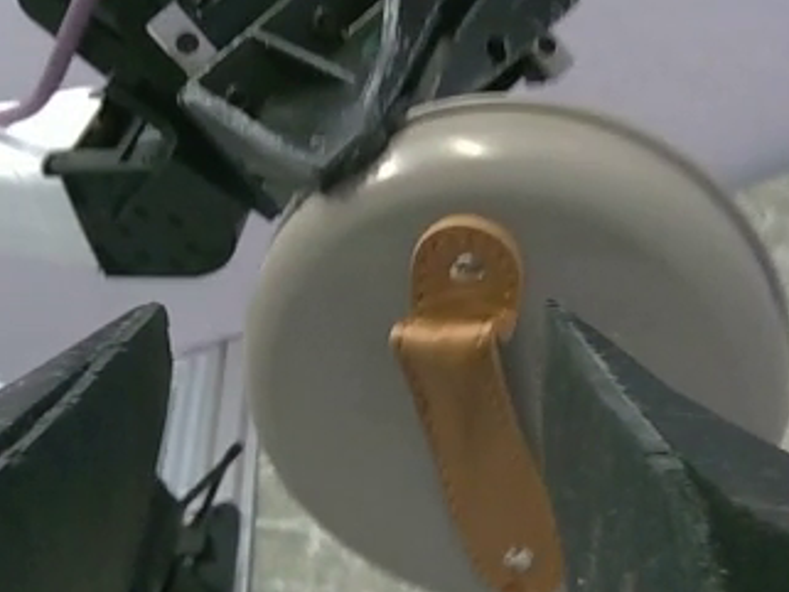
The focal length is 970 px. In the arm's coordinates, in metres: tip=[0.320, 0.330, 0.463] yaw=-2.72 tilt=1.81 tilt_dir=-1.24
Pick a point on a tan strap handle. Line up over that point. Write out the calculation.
Tan strap handle: at (480, 416)
Going straight down, the gripper lands at: (491, 578)
Offset right in the picture: about 0.010 m
Offset up in the picture: about 0.008 m
Picture right, in the arm's axes = (cos(yaw), sin(yaw)) = (cos(-2.72), sin(-2.72)) = (-0.912, -0.409)
Picture up, in the arm's axes = (-sin(yaw), cos(yaw)) = (0.409, -0.912)
Move = offset right * picture right + offset up * picture up = 0.010 * (-0.912, -0.409) + 0.008 * (0.409, -0.912) = (-0.006, -0.011) m
Target = tip + move = (0.320, 0.330) + (-0.006, -0.011) = (0.314, 0.319) m
Length of the move = sqrt((-0.006)^2 + (-0.011)^2) = 0.013 m
Lined up before the move (within 0.02 m)? 0.013 < 0.02, so yes
